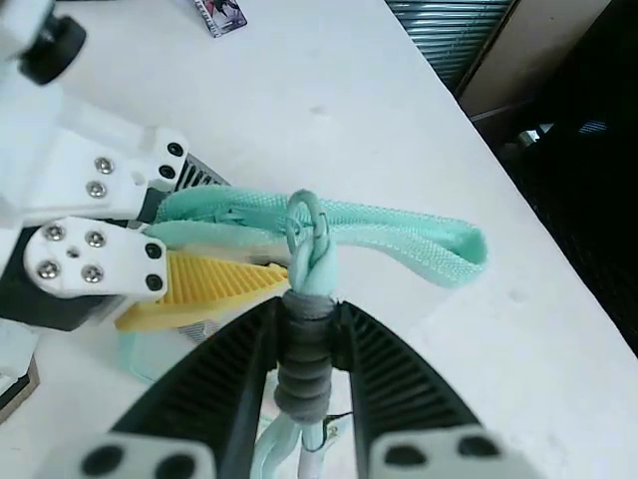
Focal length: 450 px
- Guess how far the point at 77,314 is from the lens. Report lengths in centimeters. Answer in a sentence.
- The point at 77,314 sits 14.0 cm from the camera.
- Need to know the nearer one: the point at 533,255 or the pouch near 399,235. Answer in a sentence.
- Depth-wise, of the point at 533,255 and the pouch near 399,235, the nearer is the pouch near 399,235.
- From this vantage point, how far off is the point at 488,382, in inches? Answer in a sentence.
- The distance from the camera to the point at 488,382 is 16.3 in.
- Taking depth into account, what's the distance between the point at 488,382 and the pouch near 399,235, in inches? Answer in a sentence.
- The 3D distance between the point at 488,382 and the pouch near 399,235 comes to 12.0 in.
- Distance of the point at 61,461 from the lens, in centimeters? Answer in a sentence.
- The point at 61,461 appears at a camera distance of 7.0 cm.
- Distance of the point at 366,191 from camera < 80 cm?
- yes
